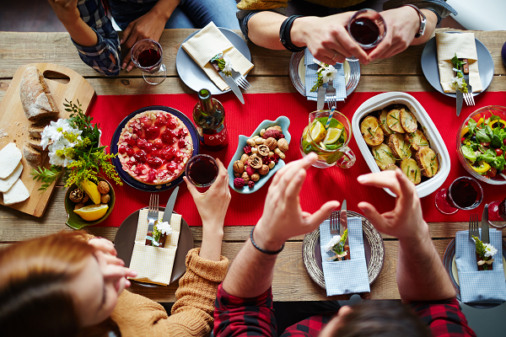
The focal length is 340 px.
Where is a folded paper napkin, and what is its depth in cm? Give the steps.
Position in the image: (347, 268)
Endpoints: (347, 293), (348, 217)
Apparent size = √((348 - 347)² + (293 - 217)²) = 76 px
Physical size ≈ 21.6 cm
Depth = focal length · physical size / apparent size = 340 · 21.6 / 76 = 96.6 cm
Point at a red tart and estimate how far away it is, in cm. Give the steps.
Position in the image: (154, 147)
Endpoints: (131, 177), (177, 118)
Apparent size = √((177 - 131)² + (177 - 118)²) = 75 px
Physical size ≈ 22.8 cm
Depth = focal length · physical size / apparent size = 340 · 22.8 / 75 = 103.4 cm
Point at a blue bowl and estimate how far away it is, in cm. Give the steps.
Position in the image: (240, 152)
Endpoints: (236, 191), (282, 116)
Apparent size = √((282 - 236)² + (191 - 116)²) = 88 px
Physical size ≈ 26.4 cm
Depth = focal length · physical size / apparent size = 340 · 26.4 / 88 = 102.0 cm
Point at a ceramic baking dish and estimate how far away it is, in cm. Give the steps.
Position in the image: (422, 120)
Endpoints: (366, 100), (446, 177)
Apparent size = √((446 - 366)² + (177 - 100)²) = 111 px
Physical size ≈ 32.4 cm
Depth = focal length · physical size / apparent size = 340 · 32.4 / 111 = 99.2 cm
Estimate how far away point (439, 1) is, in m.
1.063
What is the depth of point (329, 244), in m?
0.962
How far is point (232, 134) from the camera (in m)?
1.075
